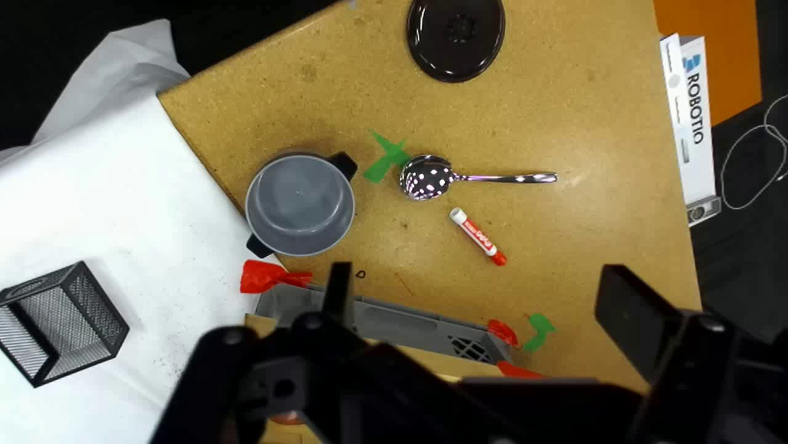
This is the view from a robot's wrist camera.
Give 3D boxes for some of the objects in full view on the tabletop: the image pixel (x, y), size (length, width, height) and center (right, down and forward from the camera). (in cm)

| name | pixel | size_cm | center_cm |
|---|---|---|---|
| gray pot | [298, 204] | [12.7, 12.0, 5.8] | [-11.3, -2.2, 54.9] |

